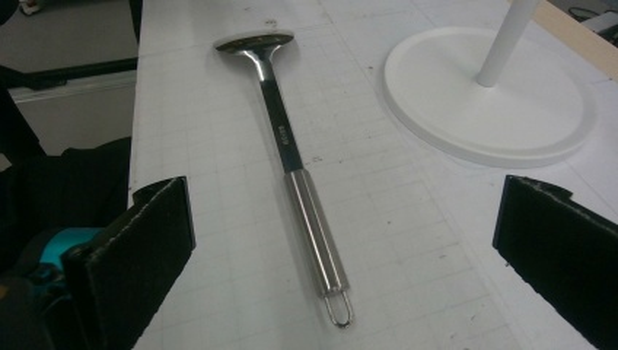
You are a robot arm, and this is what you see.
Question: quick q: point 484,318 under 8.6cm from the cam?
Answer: nope

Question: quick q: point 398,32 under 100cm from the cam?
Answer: yep

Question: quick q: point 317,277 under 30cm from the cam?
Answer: yep

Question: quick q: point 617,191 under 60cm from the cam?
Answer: yep

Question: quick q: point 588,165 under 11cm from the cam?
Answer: nope

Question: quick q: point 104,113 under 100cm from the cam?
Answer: nope

